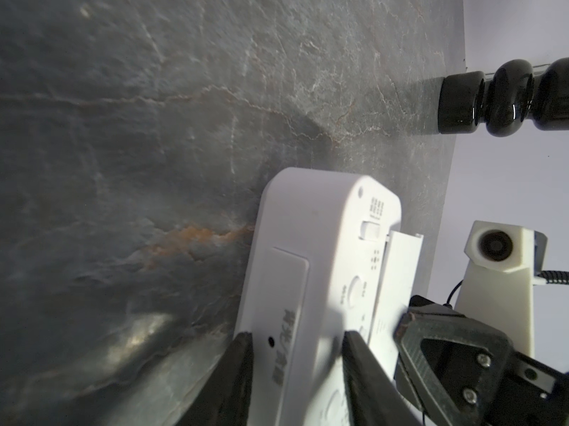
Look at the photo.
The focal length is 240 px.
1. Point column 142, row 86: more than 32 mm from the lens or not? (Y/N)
Y
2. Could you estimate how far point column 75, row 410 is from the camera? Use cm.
7.3 cm
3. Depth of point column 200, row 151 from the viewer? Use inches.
3.5 in
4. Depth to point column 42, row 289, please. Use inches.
2.5 in
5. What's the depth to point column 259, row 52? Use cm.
10.3 cm
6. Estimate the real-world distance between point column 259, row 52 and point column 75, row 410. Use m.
0.133 m
